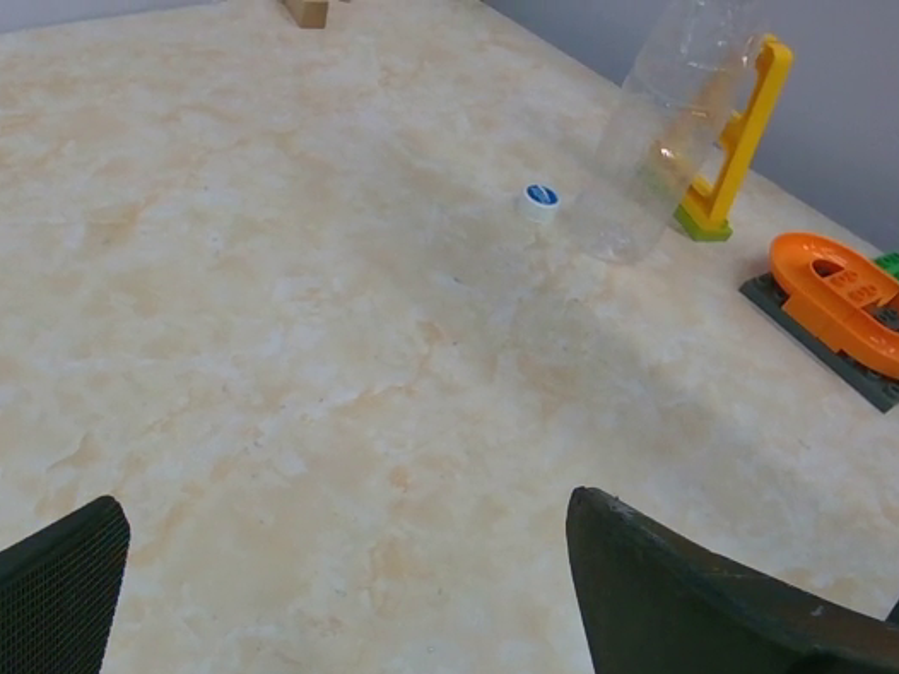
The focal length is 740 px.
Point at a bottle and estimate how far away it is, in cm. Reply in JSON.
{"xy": [681, 89], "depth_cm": 45.4}
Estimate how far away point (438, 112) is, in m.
0.630
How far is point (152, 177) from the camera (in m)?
0.499
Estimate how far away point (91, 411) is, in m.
0.367
